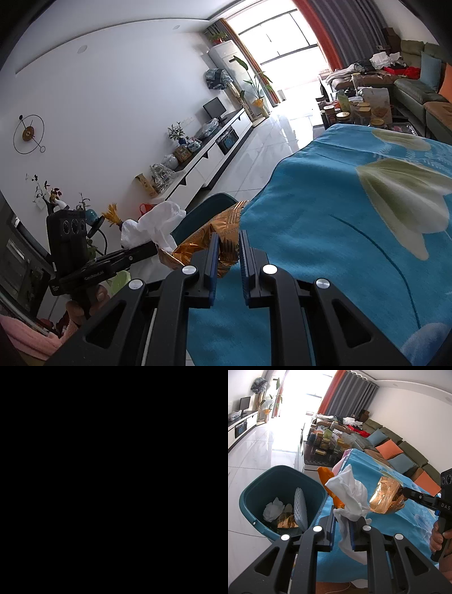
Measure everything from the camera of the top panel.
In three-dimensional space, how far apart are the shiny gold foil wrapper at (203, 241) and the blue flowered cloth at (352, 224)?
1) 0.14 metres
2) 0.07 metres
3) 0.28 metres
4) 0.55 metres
1
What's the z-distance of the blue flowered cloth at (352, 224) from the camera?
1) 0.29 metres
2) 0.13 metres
2
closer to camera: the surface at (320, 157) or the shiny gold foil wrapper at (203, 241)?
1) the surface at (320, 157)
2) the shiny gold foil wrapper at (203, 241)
2
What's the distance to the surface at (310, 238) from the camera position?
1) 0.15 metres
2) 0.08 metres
1
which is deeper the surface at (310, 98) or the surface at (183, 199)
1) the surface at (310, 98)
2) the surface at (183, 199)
1
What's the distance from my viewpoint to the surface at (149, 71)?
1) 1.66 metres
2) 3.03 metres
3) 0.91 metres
1
